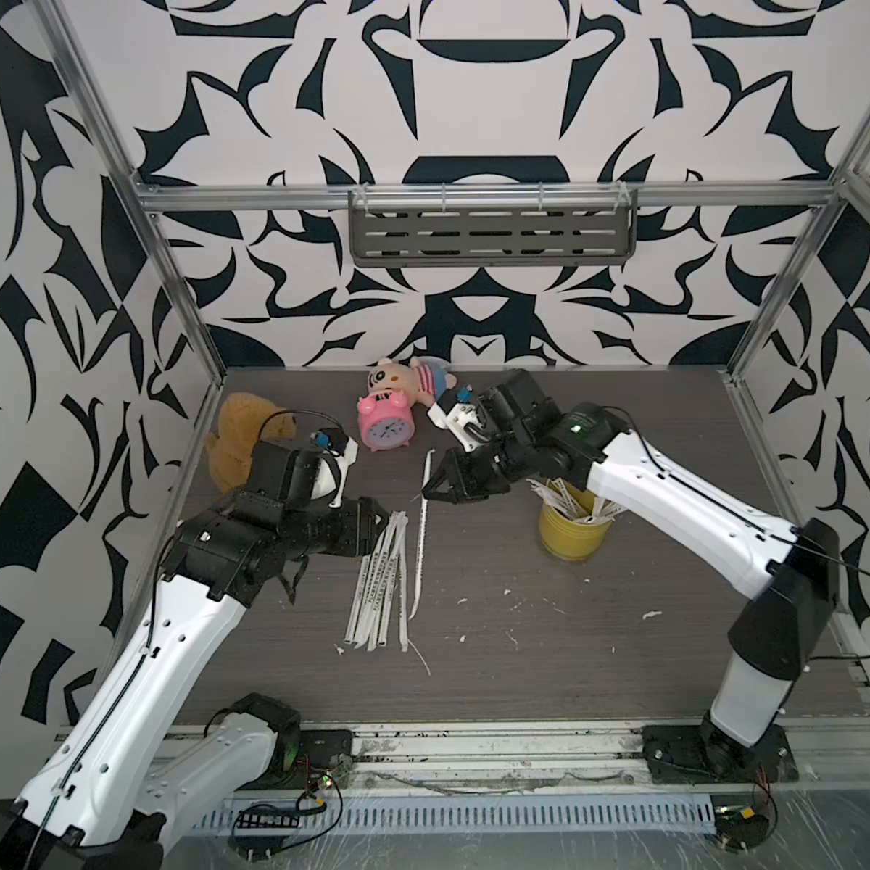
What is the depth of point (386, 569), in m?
0.92
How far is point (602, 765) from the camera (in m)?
0.76
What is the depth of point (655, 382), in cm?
123.9
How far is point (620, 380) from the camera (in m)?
1.25
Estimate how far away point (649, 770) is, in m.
0.74
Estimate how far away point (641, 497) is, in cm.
52.1
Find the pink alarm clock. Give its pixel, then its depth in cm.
(386, 417), 104.3 cm
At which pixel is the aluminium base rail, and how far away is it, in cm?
(856, 755), 77.5 cm
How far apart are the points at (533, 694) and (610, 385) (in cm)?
68.3
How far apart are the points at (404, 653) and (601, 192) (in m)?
0.83
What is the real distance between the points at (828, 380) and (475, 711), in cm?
83.1
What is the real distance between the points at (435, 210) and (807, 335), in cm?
73.8
